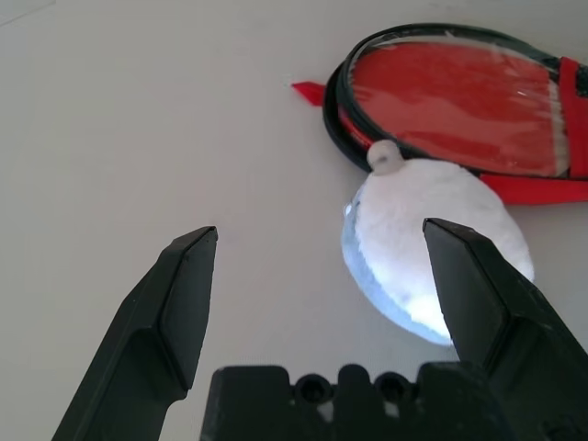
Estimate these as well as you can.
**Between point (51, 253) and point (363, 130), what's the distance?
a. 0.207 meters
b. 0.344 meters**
a

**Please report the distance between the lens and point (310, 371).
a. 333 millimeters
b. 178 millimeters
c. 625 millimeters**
b

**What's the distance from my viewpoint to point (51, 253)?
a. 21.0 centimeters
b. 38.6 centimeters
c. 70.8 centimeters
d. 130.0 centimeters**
a

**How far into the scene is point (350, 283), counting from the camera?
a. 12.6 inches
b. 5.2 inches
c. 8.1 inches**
c

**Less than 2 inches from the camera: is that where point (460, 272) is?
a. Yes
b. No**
b

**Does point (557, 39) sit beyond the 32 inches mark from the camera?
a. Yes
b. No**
b

